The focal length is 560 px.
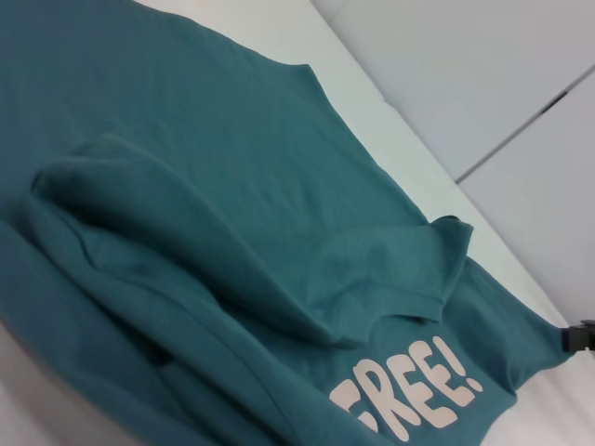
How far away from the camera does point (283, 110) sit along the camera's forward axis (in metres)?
0.569

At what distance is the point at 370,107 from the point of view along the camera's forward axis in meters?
0.849

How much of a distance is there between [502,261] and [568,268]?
0.371ft

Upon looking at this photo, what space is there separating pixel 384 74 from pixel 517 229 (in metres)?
0.344

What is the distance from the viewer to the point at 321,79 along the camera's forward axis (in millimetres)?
755

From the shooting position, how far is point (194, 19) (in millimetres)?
564

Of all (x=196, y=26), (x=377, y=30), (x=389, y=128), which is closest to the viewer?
(x=196, y=26)

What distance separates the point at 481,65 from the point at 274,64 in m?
0.414

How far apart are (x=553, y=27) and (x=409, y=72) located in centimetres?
22.4

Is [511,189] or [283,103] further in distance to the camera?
[511,189]

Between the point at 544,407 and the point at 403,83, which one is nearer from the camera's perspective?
the point at 544,407

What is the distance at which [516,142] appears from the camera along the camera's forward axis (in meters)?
0.868

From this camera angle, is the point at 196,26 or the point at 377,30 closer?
the point at 196,26

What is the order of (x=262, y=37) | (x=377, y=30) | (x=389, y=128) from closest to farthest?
(x=262, y=37) < (x=389, y=128) < (x=377, y=30)

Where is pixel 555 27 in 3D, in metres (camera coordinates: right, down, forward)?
(0.384, -0.292, 0.835)

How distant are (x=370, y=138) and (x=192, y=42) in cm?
29.2

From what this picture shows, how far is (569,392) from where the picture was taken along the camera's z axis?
2.190ft

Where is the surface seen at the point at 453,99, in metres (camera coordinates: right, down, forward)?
(0.260, -0.206, 0.918)

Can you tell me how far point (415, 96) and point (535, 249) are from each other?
315 millimetres

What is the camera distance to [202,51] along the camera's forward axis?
0.523 metres

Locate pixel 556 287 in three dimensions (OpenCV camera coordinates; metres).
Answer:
(0.389, 0.089, 0.841)

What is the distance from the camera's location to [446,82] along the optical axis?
92.4 cm

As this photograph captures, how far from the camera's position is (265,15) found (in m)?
0.767
